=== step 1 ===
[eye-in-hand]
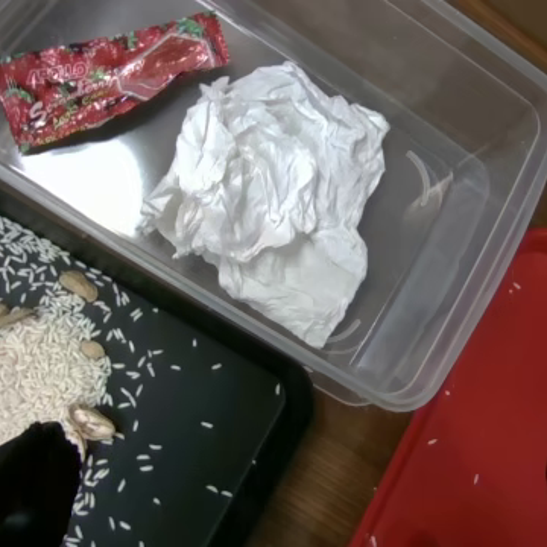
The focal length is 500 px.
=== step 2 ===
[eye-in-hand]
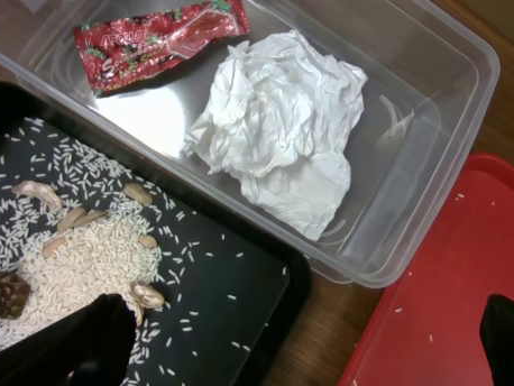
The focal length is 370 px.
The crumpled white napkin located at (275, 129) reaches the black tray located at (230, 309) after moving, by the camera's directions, 35 mm to the left, 140 mm down and 1 mm forward.
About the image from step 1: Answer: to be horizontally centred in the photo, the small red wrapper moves right.
